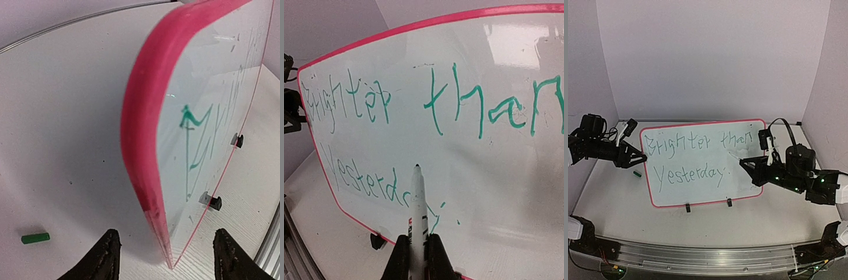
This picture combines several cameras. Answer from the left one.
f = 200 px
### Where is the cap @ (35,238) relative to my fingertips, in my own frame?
To get to the cap @ (35,238): 18.8 cm to the left, 13.1 cm down and 6.5 cm forward.

